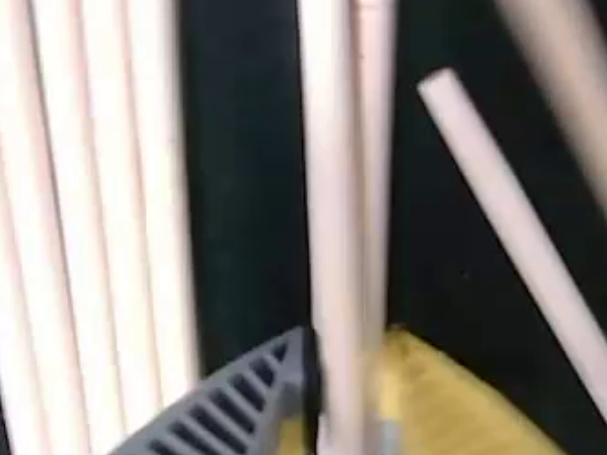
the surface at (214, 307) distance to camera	116mm
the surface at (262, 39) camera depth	99mm
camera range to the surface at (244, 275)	113mm
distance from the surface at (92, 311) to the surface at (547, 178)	63mm
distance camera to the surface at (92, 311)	116mm
